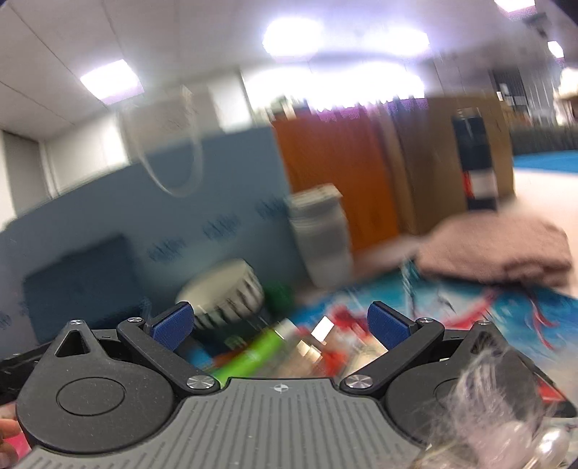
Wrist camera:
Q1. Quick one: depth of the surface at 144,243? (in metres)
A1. Roughly 0.346 metres.

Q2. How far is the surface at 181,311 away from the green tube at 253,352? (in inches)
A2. Roughly 7.7 inches.

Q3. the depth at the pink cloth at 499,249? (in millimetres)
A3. Roughly 256 millimetres.

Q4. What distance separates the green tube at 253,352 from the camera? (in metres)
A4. Roughly 0.284 metres.

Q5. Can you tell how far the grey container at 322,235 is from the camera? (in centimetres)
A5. Roughly 37.4 centimetres.

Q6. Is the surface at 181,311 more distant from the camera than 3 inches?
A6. Yes.

